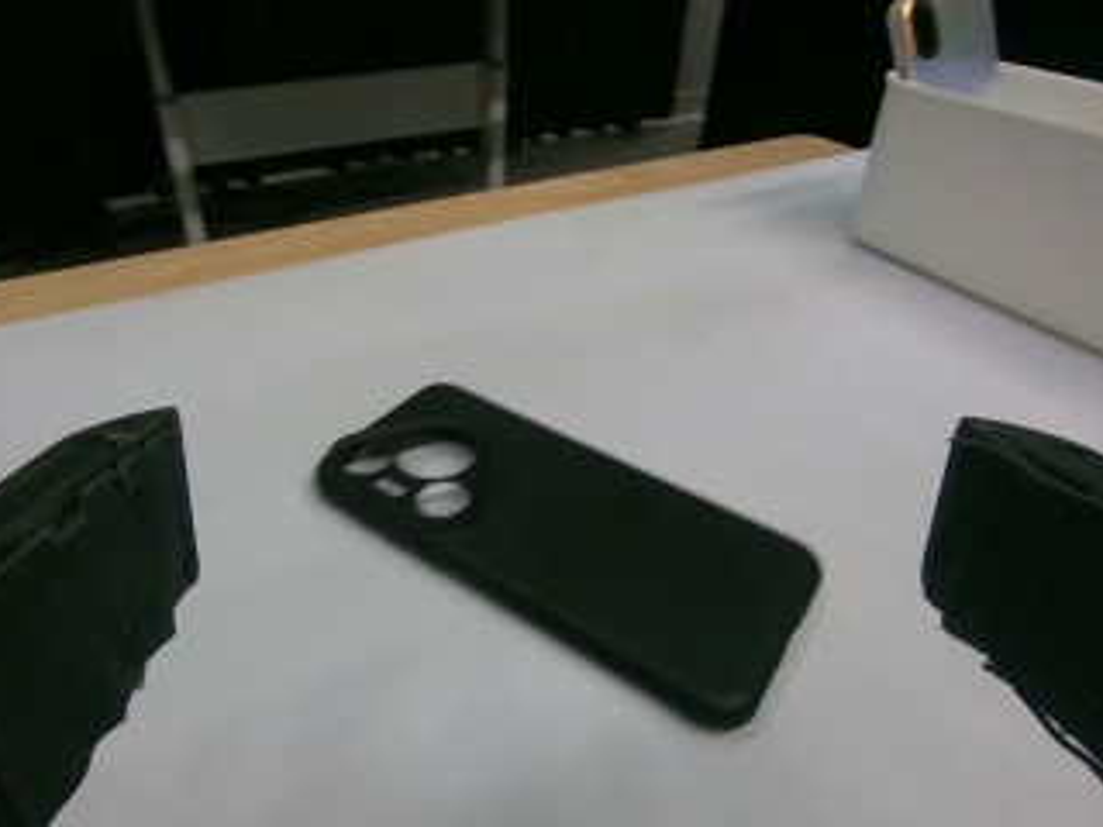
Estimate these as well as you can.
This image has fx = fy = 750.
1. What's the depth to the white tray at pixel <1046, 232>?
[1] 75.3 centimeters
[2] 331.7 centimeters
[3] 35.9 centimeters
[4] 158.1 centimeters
[3] 35.9 centimeters
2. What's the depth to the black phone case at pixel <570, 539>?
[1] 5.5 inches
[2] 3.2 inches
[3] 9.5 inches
[3] 9.5 inches
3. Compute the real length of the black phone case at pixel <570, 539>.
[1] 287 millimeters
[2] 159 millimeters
[2] 159 millimeters
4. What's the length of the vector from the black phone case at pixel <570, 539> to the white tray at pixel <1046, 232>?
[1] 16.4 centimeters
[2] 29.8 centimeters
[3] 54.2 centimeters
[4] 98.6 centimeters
[2] 29.8 centimeters
